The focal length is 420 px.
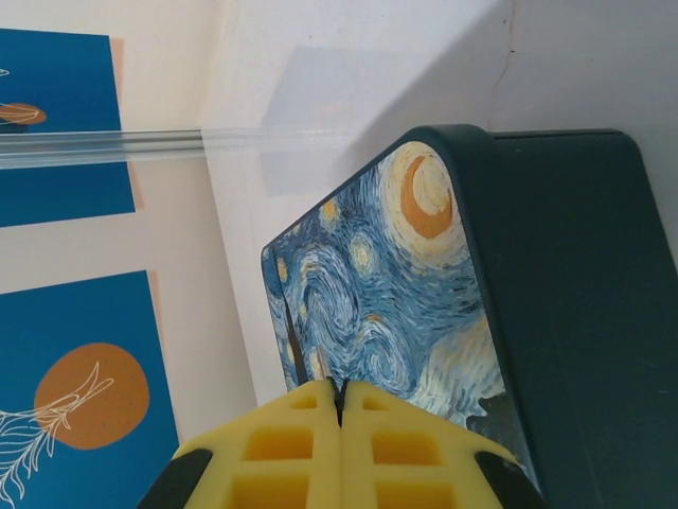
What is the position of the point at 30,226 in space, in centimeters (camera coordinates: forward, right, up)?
(67.7, -50.3, 4.4)

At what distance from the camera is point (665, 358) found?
0.334 ft

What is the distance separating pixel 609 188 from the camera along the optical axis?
10.9 centimetres

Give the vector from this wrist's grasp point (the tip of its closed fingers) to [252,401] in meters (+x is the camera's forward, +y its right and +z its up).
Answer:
(0.661, -0.153, -0.236)

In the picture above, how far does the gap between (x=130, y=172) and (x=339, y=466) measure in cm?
81.3

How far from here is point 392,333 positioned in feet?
0.411

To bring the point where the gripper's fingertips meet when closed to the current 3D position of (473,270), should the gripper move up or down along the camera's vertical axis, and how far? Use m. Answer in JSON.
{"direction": "up", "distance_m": 0.030}

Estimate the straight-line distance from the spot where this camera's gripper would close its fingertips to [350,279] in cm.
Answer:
5.8

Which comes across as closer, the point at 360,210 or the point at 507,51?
the point at 360,210

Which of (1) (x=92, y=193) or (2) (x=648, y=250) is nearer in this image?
(2) (x=648, y=250)

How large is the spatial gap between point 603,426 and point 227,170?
58.6 cm

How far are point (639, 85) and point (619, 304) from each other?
70 mm

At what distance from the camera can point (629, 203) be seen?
11.2 centimetres

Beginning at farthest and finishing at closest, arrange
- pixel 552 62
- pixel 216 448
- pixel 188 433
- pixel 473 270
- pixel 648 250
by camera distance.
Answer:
1. pixel 188 433
2. pixel 552 62
3. pixel 648 250
4. pixel 473 270
5. pixel 216 448

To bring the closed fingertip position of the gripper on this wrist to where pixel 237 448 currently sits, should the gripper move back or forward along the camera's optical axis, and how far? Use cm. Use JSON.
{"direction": "back", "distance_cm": 2.9}

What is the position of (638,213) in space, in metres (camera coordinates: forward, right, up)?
(0.113, 0.083, 0.011)

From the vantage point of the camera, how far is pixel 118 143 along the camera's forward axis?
74.2 centimetres

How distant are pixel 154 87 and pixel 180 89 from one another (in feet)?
0.127

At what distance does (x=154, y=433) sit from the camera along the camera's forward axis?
683 millimetres

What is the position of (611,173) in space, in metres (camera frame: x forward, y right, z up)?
(0.112, 0.075, 0.022)

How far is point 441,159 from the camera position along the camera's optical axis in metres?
0.094

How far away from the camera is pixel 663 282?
0.109 metres

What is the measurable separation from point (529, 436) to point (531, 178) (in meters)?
0.057

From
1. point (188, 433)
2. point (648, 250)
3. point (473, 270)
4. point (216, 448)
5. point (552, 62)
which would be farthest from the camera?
point (188, 433)

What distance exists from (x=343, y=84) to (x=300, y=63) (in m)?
0.075

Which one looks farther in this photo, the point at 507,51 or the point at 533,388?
the point at 507,51

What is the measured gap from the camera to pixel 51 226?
0.689 meters
